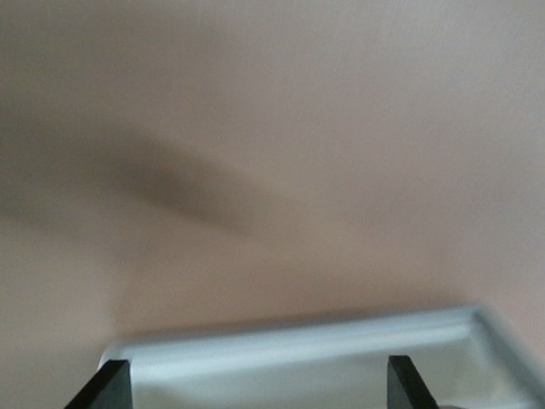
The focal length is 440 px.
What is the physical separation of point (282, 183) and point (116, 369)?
0.509 ft

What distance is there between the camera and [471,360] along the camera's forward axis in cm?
30.9

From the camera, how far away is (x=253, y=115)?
24.9 centimetres

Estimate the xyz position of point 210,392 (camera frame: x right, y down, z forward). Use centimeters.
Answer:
(-4.2, 13.0, 30.2)

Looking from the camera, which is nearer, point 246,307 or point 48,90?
point 48,90

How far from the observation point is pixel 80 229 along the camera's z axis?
271mm

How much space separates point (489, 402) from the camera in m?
0.285

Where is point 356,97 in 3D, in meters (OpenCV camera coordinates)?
(0.049, -0.062, 0.250)

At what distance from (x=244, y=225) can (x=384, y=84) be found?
12.1 centimetres

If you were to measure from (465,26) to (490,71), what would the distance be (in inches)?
1.26

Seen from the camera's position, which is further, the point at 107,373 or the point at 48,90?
the point at 48,90

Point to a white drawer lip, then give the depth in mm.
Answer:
(298, 361), 305 mm

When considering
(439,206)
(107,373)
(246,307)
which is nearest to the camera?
(107,373)

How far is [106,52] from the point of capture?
0.226m

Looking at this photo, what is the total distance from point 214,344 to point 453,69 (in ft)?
0.764

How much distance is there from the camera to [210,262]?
0.292 meters

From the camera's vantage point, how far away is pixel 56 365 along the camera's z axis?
319 mm

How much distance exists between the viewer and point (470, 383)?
30.5cm
